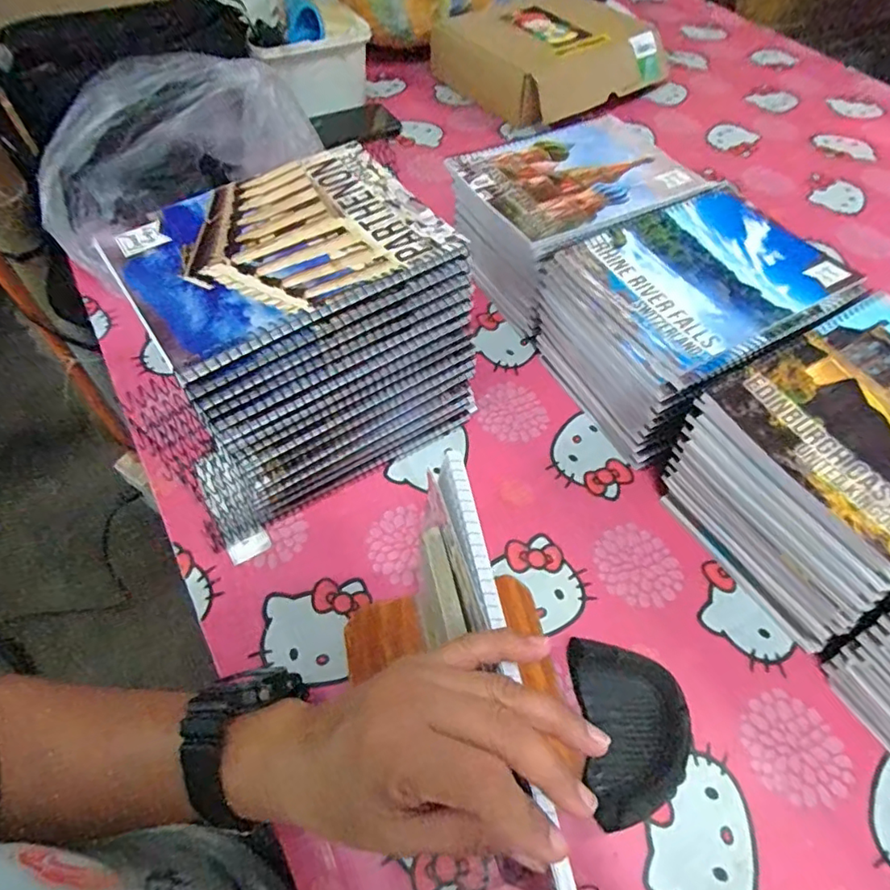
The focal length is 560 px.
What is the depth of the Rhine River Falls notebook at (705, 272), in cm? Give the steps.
Edges: (646, 364), (844, 266)
Physical size ≈ 17.8 cm
Size in pixels = √((844 - 646)² + (364 - 266)²) = 221 px
Depth = focal length × physical size / size in pixels = 560 × 17.8 / 221 = 45.1 cm
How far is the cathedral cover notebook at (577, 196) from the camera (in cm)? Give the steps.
Edges: (456, 227), (681, 166)
Physical size ≈ 21.9 cm
Size in pixels = √((681 - 456)² + (227 - 166)²) = 233 px
Depth = focal length × physical size / size in pixels = 560 × 21.9 / 233 = 52.6 cm
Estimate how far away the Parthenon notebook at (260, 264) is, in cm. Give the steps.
Edges: (135, 312), (410, 192)
Physical size ≈ 19.6 cm
Size in pixels = √((410 - 135)² + (312 - 192)²) = 300 px
Depth = focal length × physical size / size in pixels = 560 × 19.6 / 300 = 36.6 cm
